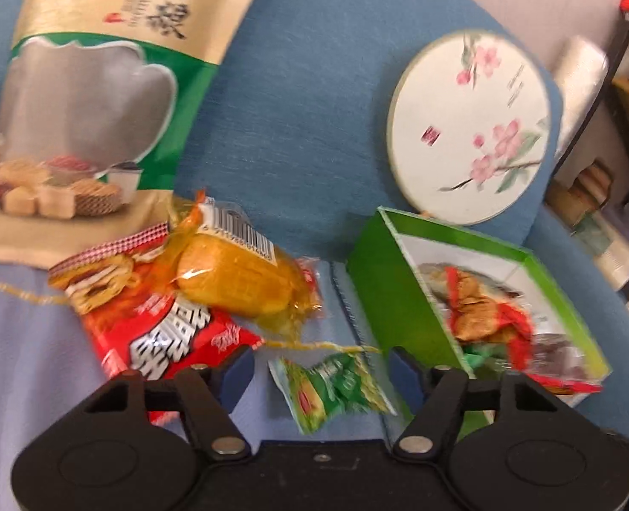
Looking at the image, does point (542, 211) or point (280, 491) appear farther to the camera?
point (542, 211)

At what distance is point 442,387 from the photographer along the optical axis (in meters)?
0.082

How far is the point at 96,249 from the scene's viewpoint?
162 millimetres

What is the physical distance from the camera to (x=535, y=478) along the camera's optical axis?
38 millimetres

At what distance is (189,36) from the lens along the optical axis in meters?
0.148

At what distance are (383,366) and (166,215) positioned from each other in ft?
0.635

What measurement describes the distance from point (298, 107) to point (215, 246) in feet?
0.459

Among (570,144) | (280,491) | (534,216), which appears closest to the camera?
(280,491)

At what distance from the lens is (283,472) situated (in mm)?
51

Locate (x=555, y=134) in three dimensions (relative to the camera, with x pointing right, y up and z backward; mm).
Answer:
(342, 182, -334)

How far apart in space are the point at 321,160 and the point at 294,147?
1.04 inches

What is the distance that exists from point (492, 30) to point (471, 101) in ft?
0.439

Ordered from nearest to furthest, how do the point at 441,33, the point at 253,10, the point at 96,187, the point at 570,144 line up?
the point at 96,187
the point at 253,10
the point at 441,33
the point at 570,144

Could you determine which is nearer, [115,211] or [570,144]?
[115,211]

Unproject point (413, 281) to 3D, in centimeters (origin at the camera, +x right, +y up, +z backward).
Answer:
(6.8, -1.7, -21.0)

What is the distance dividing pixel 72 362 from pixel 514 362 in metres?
0.277

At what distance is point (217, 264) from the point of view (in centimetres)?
15.6

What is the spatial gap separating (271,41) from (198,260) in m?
0.173

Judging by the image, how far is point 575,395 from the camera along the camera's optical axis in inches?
7.10

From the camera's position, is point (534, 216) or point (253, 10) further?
point (534, 216)

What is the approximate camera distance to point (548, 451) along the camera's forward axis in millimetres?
43

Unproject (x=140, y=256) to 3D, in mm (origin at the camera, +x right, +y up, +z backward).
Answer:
(-105, 1, -172)

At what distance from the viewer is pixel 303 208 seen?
27.6 cm
